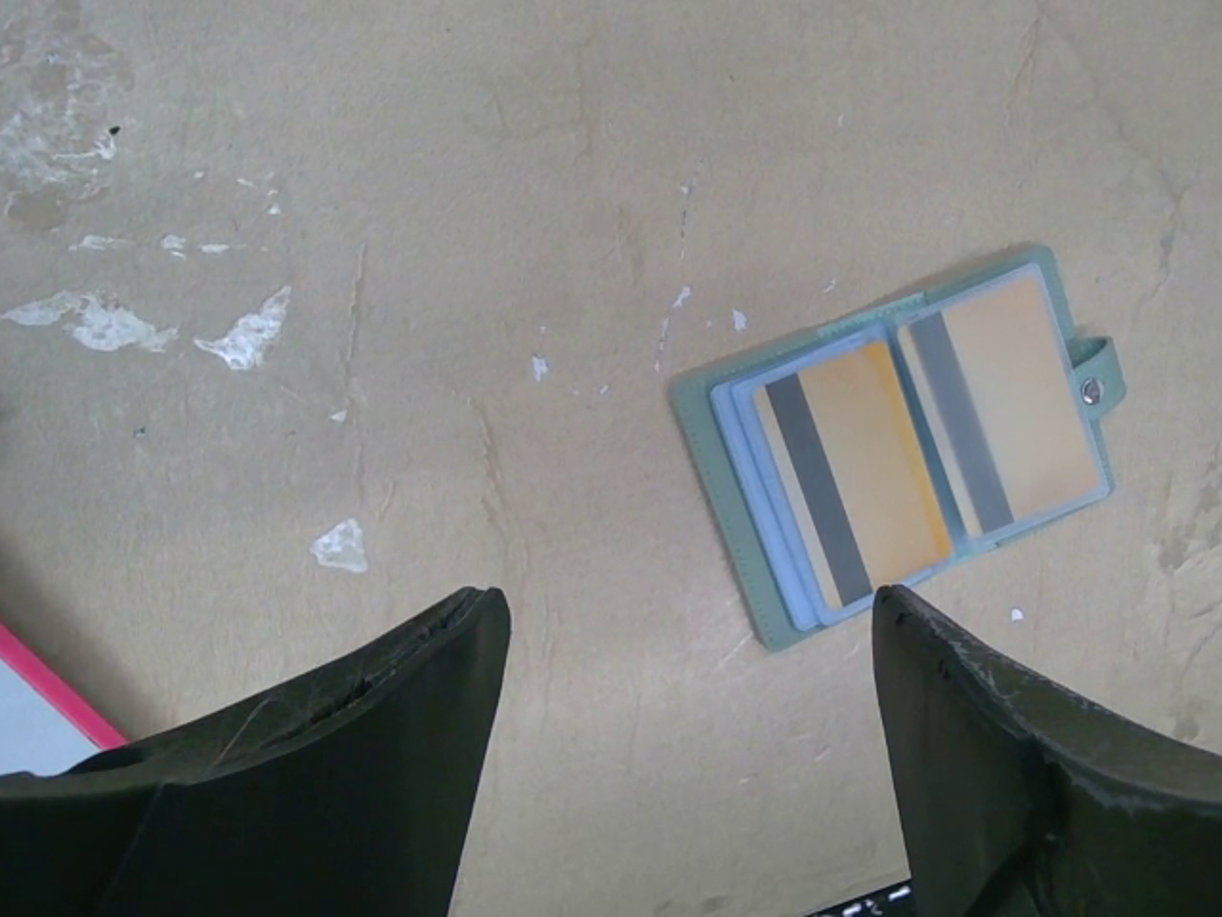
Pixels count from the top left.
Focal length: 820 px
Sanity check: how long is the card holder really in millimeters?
about 166 millimetres
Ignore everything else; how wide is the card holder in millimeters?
about 100 millimetres
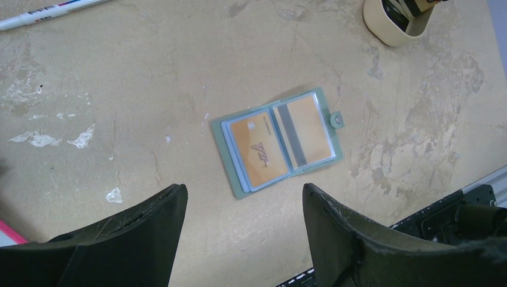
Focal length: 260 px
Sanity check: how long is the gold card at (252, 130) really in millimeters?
about 86 millimetres
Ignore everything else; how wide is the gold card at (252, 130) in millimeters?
about 53 millimetres
